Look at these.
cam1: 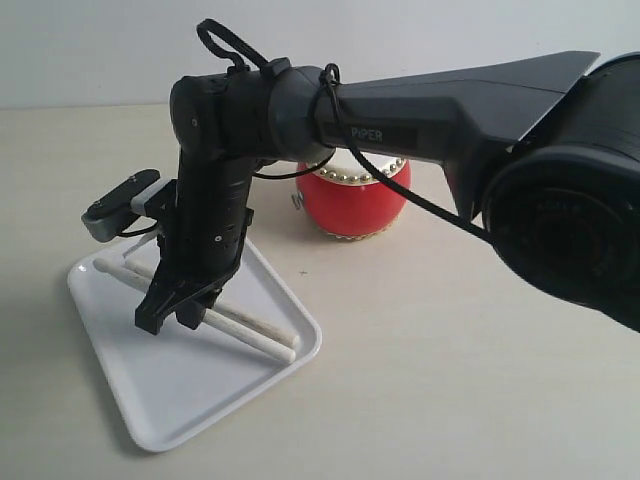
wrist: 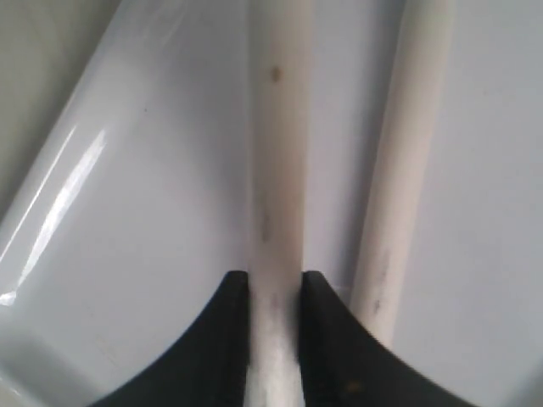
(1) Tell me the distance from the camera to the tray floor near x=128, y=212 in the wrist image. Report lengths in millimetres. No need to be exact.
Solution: about 152 mm
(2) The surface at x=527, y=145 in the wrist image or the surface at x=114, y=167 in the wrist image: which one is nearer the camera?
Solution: the surface at x=527, y=145 in the wrist image
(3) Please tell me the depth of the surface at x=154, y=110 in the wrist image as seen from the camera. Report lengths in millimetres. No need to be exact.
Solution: about 145 mm
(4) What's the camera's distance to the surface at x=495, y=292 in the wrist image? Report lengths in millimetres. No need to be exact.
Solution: about 131 mm
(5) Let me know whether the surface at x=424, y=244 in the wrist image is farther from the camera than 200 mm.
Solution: nope
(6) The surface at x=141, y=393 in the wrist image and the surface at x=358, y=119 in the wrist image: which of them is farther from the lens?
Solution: the surface at x=358, y=119 in the wrist image
